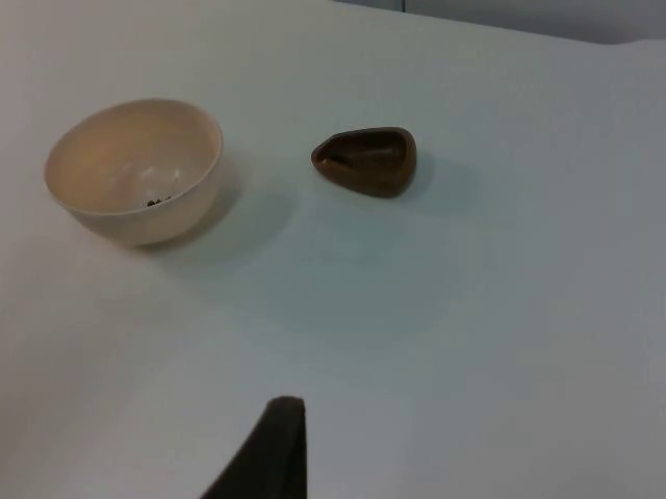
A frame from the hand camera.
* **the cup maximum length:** 9.5 cm
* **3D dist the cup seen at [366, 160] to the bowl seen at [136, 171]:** 21.2 cm
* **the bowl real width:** 14.1 cm
